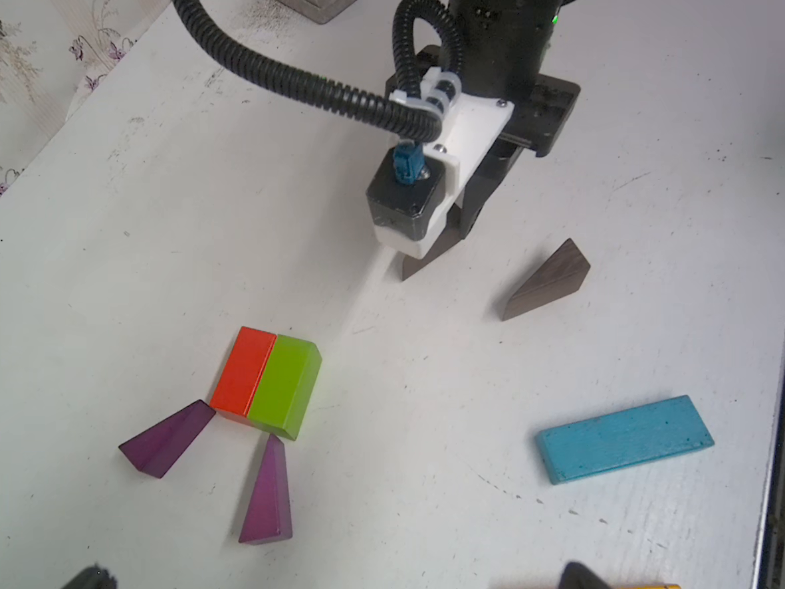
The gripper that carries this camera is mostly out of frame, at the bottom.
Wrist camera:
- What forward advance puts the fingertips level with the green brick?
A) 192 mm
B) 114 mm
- A) 192 mm
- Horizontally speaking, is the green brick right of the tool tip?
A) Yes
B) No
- B) No
